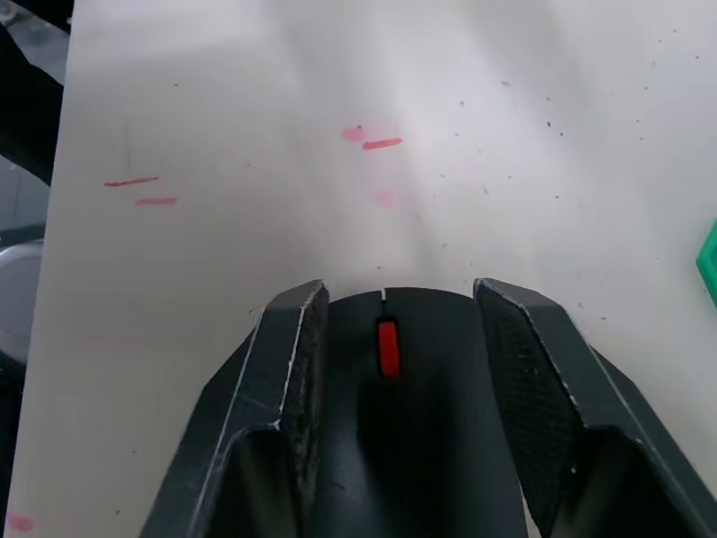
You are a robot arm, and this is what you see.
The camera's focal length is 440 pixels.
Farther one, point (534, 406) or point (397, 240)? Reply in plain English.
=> Between point (534, 406) and point (397, 240), the one lying at greater depth is point (397, 240).
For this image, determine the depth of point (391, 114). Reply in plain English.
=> Point (391, 114) is at a depth of 16.3 cm.
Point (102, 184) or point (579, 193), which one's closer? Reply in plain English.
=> Between point (579, 193) and point (102, 184), the one that comes first in depth is point (579, 193).
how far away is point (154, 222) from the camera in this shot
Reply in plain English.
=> Judging by eye, point (154, 222) is 16.3 cm from the camera.
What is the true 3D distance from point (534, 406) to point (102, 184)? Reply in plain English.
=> Taking depth into account, point (534, 406) and point (102, 184) are 17.3 cm apart.
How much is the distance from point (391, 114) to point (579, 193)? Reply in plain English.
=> The 3D distance between point (391, 114) and point (579, 193) comes to 7.1 cm.
